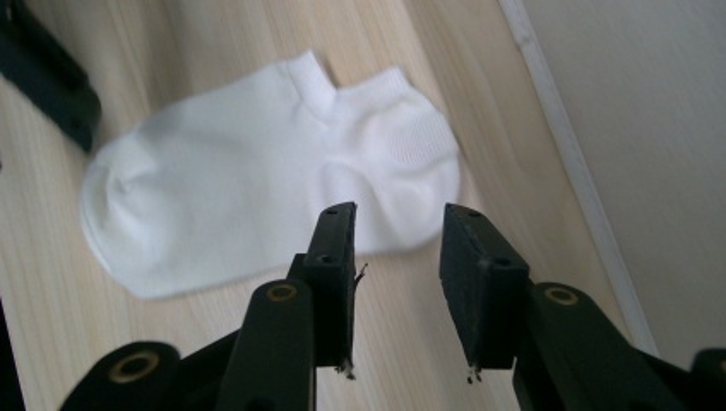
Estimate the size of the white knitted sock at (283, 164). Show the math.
Actual size ≈ 16.5 cm
Edge pixels: (80, 204), (450, 132)
Apparent size = √((450 - 80)² + (204 - 132)²) = 377 px
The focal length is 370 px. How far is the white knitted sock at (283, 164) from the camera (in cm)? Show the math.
Depth = focal length × actual size / apparent size = 370 × 16.5 / 377 = 16.2 cm
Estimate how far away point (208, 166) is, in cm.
16.2
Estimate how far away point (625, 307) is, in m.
0.146
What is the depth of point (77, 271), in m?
0.161
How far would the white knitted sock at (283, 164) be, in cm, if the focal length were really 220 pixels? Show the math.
Depth = focal length × actual size / apparent size = 220 × 16.5 / 377 = 9.6 cm
